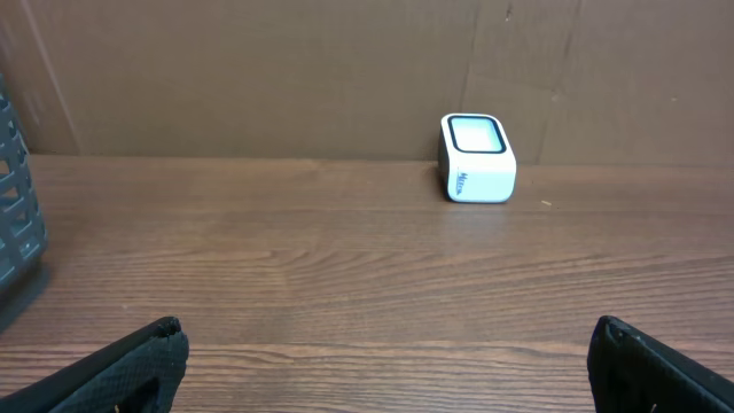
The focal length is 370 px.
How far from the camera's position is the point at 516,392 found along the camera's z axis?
0.266 meters

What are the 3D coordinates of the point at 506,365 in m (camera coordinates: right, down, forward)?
(0.105, 0.122, 0.285)

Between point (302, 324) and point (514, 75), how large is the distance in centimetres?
47.9

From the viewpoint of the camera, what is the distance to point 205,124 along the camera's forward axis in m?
0.615

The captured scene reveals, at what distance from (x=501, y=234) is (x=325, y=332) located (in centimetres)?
24.6

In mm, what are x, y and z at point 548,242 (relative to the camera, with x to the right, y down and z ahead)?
(208, 41, 431)

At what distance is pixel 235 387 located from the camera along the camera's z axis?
0.859ft

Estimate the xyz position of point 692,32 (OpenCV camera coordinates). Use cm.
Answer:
(47.1, -25.5, 53.9)

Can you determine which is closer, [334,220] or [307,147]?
[334,220]

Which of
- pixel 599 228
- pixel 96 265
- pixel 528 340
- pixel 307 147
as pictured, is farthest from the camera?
pixel 307 147

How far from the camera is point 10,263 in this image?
294 mm

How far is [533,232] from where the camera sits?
449 millimetres

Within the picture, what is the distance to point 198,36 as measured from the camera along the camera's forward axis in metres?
0.549

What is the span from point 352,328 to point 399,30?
0.426 m

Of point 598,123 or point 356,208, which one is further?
point 598,123

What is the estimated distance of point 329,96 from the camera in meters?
0.586

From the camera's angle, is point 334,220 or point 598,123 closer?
point 334,220

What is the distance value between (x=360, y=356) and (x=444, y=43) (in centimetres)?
45.3

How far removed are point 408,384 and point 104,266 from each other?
31.7 cm

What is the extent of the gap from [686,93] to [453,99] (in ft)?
1.209

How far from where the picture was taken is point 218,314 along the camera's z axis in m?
0.319

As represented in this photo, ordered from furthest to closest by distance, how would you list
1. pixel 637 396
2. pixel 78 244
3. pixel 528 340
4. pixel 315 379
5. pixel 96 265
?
pixel 78 244 → pixel 96 265 → pixel 528 340 → pixel 315 379 → pixel 637 396

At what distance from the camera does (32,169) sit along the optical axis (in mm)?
552
